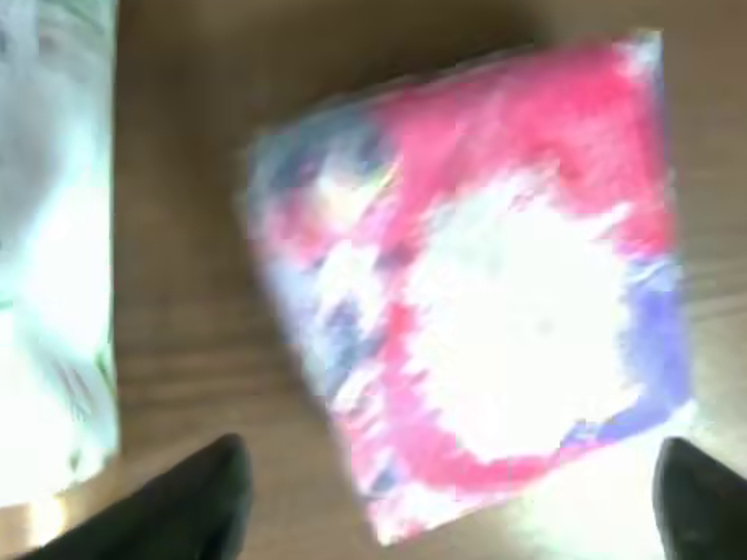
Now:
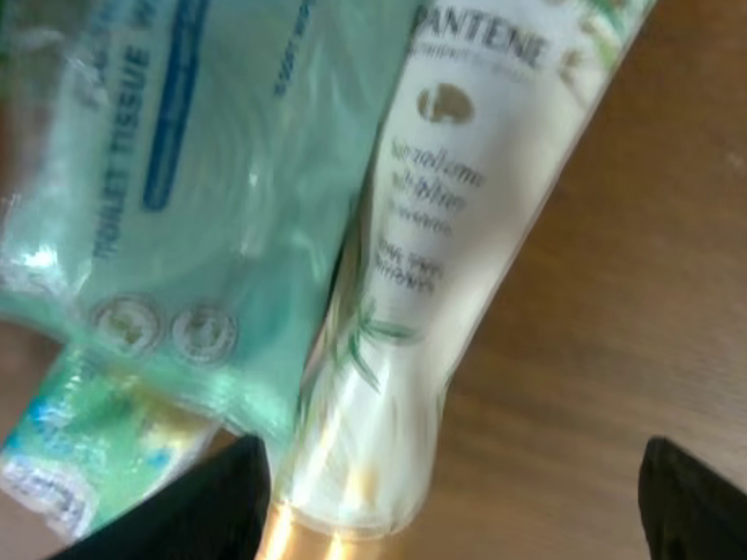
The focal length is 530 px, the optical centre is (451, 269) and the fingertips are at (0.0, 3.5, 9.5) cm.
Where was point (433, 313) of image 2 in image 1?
[13, 277]
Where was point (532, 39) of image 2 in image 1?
out of view
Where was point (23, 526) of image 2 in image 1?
out of view
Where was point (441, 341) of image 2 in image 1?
[45, 299]
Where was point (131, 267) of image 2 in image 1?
out of view
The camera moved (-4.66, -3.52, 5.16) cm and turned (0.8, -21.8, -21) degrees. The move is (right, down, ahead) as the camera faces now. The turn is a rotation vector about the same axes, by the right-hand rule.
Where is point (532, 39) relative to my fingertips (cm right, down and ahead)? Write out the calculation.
Same point in image 1: out of view, so can't triangulate
Depth ≈ 10.4 cm
Right of the camera = (x − centre x) × depth ÷ focal length = (532 − 451) × 10.4 ÷ 530 = 1.6 cm
Down from the camera = (y − centre y) × depth ÷ focal length = (39 − 269) × 10.4 ÷ 530 = -4.5 cm
From the fingertips = (right, down, depth) − fingertips = (1.6, -4.5, 10.4) − (0.0, 3.5, 9.5) = (1.6, -8.0, 0.9) cm
Is that point where the fingertips would close? no
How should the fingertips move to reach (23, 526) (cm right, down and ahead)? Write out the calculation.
Same point in image 1: out of view, so can't triangulate
Depth ≈ 22.6 cm
Right of the camera ≈ -18.5 cm
Down from the camera ≈ 11.1 cm
From the fingertips = (right, down, depth) − fingertips = (-18.5, 11.1, 22.6) − (0.0, 3.5, 9.5) = (-18.5, 7.6, 13.1) cm
Is that point where the fingertips would close? no
